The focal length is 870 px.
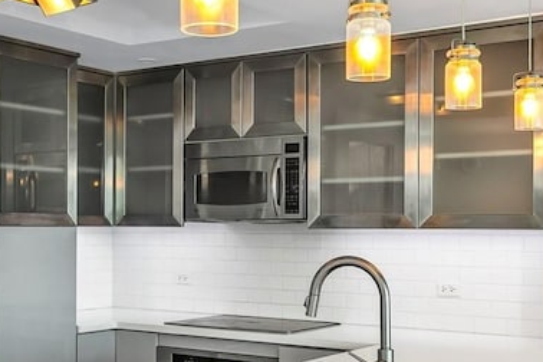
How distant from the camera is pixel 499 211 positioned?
398cm

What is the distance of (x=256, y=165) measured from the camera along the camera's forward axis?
464 cm

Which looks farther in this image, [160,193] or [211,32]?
[160,193]

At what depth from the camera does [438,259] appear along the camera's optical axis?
14.7 ft

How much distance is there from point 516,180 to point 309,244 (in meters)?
1.34

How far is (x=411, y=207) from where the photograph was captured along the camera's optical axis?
13.8 ft

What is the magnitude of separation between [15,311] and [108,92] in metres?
1.61

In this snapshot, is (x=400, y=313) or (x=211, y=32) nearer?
(x=211, y=32)

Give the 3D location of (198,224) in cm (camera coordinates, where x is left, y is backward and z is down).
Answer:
(44, -530, 27)

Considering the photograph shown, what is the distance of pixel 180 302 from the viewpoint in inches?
210

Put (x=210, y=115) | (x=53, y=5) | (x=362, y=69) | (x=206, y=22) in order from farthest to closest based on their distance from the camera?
(x=210, y=115)
(x=53, y=5)
(x=362, y=69)
(x=206, y=22)

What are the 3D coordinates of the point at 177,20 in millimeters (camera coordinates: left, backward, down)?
(458, -4248, -777)

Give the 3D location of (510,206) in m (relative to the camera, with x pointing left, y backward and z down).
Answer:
(-1.06, -3.95, 0.11)

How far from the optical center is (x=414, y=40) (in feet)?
13.7

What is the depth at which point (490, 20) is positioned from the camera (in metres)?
3.98

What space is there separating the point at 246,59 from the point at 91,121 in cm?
105

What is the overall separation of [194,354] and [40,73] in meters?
1.65

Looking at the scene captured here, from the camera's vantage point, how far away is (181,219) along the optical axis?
4933mm

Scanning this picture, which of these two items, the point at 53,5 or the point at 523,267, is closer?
the point at 53,5

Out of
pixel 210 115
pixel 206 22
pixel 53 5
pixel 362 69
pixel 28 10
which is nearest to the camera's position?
pixel 206 22

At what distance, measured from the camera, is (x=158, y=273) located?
5442 millimetres

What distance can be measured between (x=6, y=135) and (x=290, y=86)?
1.47 m

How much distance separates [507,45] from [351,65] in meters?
2.10
